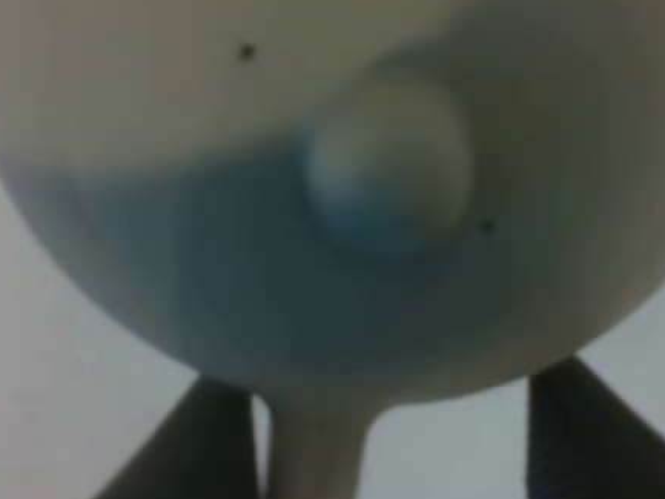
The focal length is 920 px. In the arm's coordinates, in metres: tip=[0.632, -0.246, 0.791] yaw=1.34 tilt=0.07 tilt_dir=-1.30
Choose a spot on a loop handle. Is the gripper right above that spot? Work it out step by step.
Loop handle: at (314, 473)
Going straight down, the gripper lands at: (390, 227)
Gap right in the image ≈ -0.008 m
Gap up in the image ≈ 0.002 m
Image right, in the arm's axes = (cos(yaw), sin(yaw)) = (cos(1.34), sin(1.34)) = (0.229, 0.973)
Image up, in the arm's axes = (-sin(yaw), cos(yaw)) = (-0.973, 0.229)
Move = gap right × image right + gap up × image up = -0.008 × (0.229, 0.973) + 0.002 × (-0.973, 0.229) = (-0.004, -0.007) m
Goal = tip + move = (0.632, -0.246) + (-0.004, -0.007) = (0.628, -0.253) m
Distance to move = √((-0.004)² + (-0.007)²) = 0.008 m
Lined up (within 0.02 m)? 0.008 < 0.02, so yes
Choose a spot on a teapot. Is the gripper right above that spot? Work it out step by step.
Teapot: at (352, 105)
Going straight down, the gripper lands at: (390, 227)
Gap right in the image ≈ -0.003 m
Gap up in the image ≈ 0.049 m
Image right, in the arm's axes = (cos(yaw), sin(yaw)) = (cos(1.34), sin(1.34)) = (0.229, 0.973)
Image up, in the arm's axes = (-sin(yaw), cos(yaw)) = (-0.973, 0.229)
Move = gap right × image right + gap up × image up = -0.003 × (0.229, 0.973) + 0.049 × (-0.973, 0.229) = (-0.048, 0.008) m
Goal = tip + move = (0.632, -0.246) + (-0.048, 0.008) = (0.584, -0.238) m
Distance to move = √((-0.048)² + 0.008²) = 0.049 m
Lined up (within 0.02 m)? 0.049 ≥ 0.02, so no
